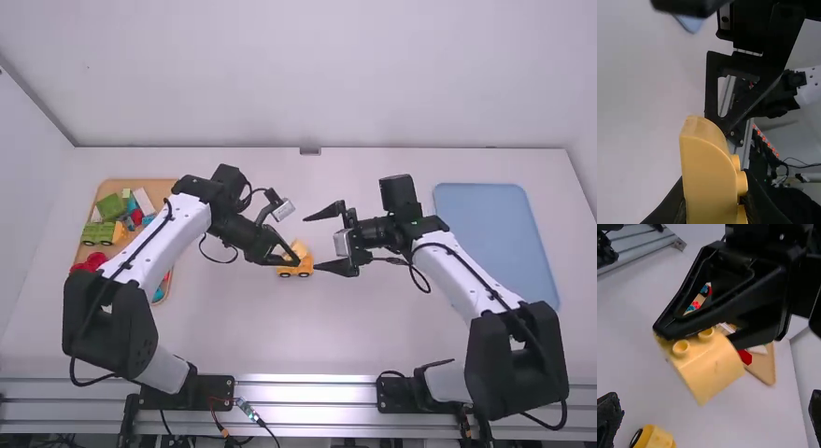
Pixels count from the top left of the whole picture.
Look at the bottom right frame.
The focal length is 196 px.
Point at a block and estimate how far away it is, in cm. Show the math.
Location: (711, 366)
Edges: (677, 371), (726, 337)
Size in the image = sqrt((726 - 677)**2 + (371 - 337)**2) = 60 px
Physical size ~ 3.2 cm
Distance = focal length * physical size / size in the image = 196 * 3.2 / 60 = 10.5 cm
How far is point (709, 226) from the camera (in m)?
0.728
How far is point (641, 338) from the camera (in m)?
0.400
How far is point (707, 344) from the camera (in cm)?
10.5
